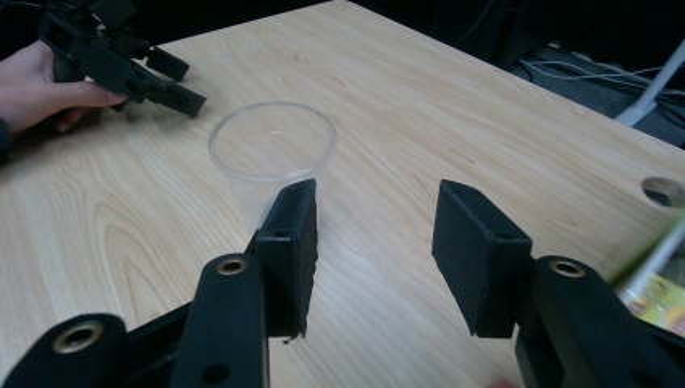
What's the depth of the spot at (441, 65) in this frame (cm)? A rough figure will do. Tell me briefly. The spot at (441, 65) sits 47 centimeters from the camera.
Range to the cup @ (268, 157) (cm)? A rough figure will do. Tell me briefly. The scene depth at the cup @ (268, 157) is 23 centimeters.
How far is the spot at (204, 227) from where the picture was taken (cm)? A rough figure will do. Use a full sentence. The distance between the lens and the spot at (204, 227) is 27 centimeters.
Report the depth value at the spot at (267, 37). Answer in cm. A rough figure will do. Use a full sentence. The camera's distance to the spot at (267, 37) comes out to 50 centimeters.
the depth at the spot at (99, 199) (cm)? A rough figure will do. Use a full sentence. The range from the camera to the spot at (99, 199) is 28 centimeters.
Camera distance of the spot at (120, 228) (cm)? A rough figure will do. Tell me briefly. The depth of the spot at (120, 228) is 26 centimeters.
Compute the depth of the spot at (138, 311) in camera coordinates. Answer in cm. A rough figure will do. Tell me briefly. The scene depth at the spot at (138, 311) is 22 centimeters.
